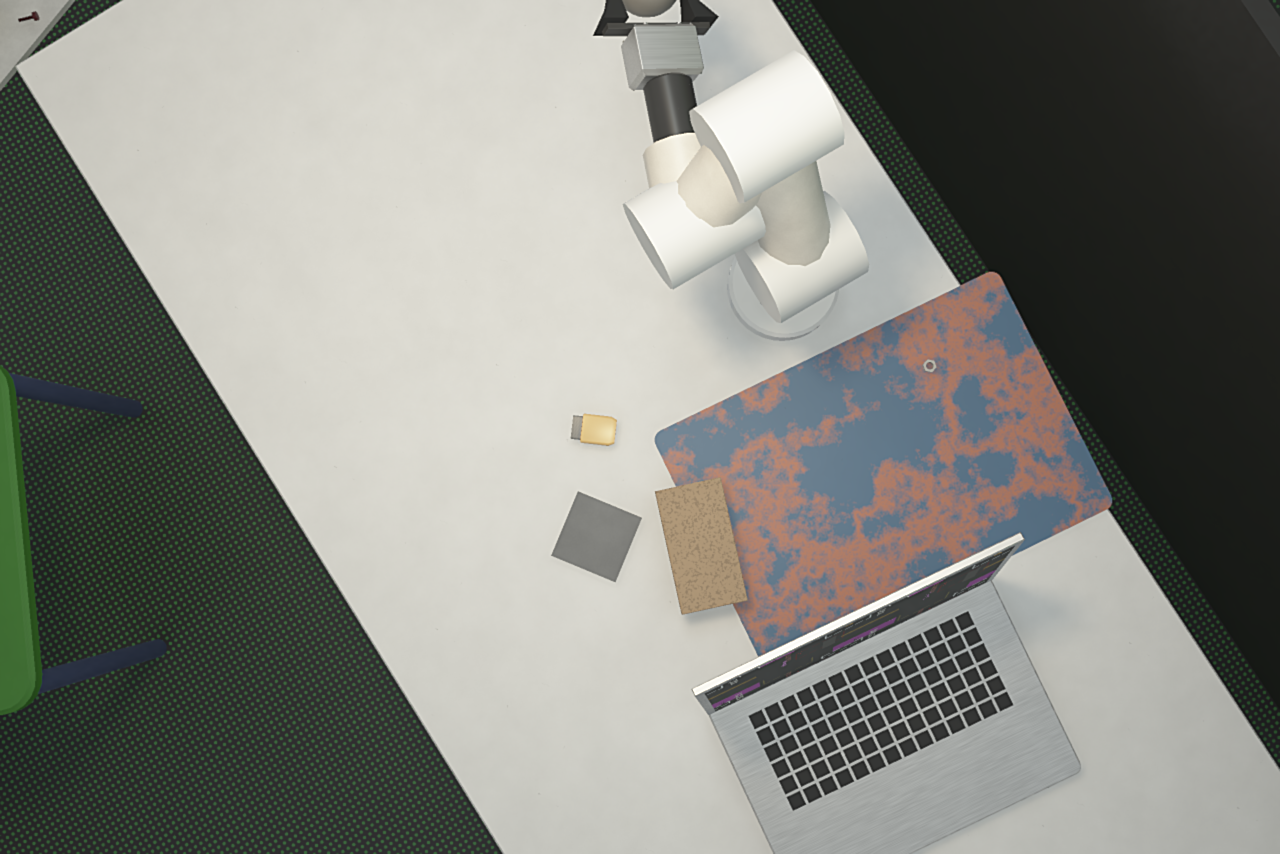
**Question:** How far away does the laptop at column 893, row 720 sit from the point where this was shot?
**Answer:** It's 1.40 m away.

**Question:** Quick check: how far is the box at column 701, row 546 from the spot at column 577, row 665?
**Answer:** approx 0.19 m

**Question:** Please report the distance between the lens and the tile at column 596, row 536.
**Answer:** Maybe 1.42 m.

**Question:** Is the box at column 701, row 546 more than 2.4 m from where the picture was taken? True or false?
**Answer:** False.

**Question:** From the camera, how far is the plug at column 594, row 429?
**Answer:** Roughly 1.42 m.

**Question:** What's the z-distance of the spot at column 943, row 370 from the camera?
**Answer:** 1.43 m, roughly.

